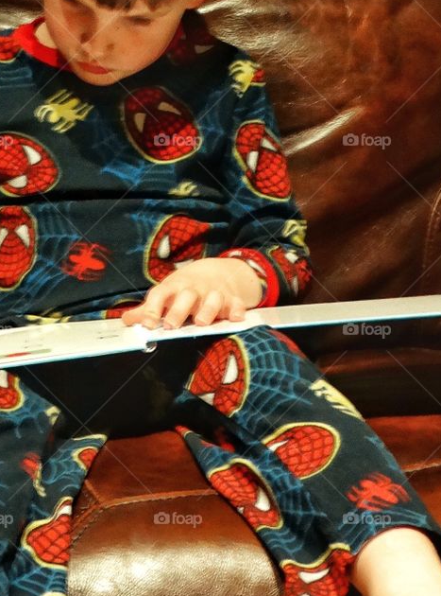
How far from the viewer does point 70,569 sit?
937 mm

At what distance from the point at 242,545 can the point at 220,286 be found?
31 cm

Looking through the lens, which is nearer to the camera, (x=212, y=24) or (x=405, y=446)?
(x=405, y=446)

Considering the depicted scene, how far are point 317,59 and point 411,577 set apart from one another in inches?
31.0

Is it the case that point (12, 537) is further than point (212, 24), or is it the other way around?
point (212, 24)

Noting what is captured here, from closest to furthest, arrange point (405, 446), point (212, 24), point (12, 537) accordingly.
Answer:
point (12, 537) → point (405, 446) → point (212, 24)

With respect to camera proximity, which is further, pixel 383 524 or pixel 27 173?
pixel 27 173

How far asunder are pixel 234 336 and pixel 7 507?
1.02 ft

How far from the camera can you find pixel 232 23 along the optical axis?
1.44 meters

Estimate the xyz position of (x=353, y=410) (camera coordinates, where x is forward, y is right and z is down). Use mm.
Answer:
(1051, 124, 105)

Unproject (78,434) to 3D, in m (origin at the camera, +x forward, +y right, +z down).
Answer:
(1.16, -0.15, 0.14)

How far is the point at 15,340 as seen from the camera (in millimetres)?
1074

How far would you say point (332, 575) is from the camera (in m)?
0.94

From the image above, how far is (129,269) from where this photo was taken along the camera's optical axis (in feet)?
4.11

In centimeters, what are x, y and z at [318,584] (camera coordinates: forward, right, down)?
(93, 8, 24)

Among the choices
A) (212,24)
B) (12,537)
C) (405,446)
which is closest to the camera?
(12,537)

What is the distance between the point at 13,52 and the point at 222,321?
414 mm

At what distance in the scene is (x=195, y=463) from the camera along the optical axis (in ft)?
3.63

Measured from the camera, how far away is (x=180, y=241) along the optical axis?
4.20ft

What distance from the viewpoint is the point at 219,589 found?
942mm

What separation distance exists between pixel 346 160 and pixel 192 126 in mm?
262

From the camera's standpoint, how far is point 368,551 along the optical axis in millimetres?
919

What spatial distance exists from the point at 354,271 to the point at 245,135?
28 centimetres
